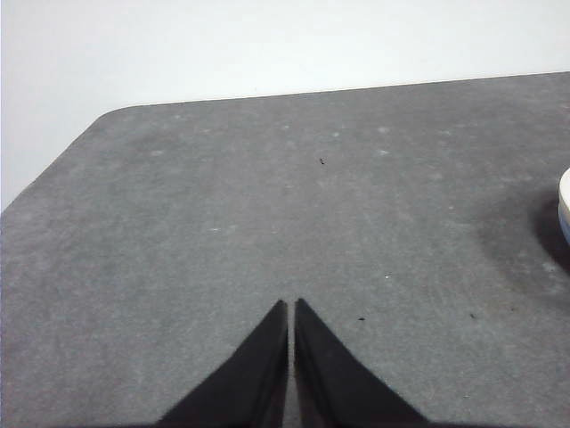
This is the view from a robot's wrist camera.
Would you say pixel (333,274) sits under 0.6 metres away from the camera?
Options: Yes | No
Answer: Yes
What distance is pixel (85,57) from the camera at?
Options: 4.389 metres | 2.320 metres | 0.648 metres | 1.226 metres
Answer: 0.648 metres
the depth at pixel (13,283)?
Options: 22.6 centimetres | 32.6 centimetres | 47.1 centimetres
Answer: 32.6 centimetres
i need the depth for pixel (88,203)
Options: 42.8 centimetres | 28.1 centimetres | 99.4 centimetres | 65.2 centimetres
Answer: 42.8 centimetres
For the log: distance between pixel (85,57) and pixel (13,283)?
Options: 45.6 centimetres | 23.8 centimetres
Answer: 45.6 centimetres
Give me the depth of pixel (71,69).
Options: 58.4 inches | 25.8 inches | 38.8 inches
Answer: 25.8 inches
